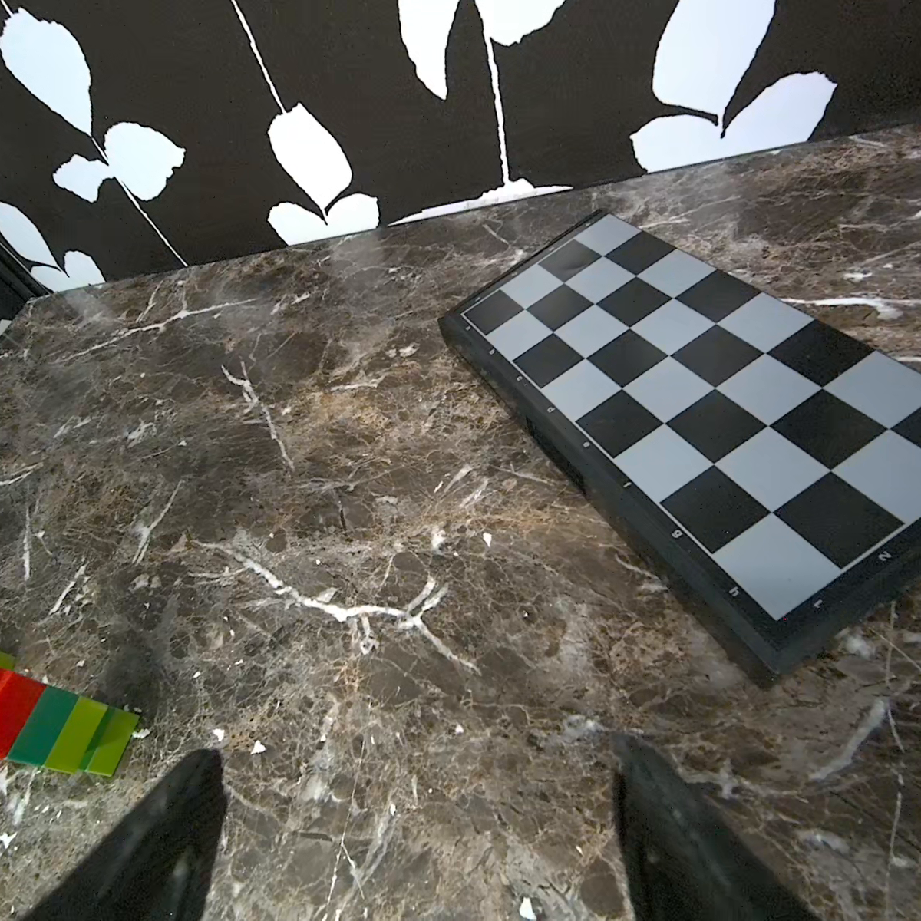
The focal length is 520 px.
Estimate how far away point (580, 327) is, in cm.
32.4
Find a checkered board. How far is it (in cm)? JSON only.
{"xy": [791, 468], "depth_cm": 23.4}
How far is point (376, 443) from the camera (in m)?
0.370
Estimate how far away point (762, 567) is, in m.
0.217
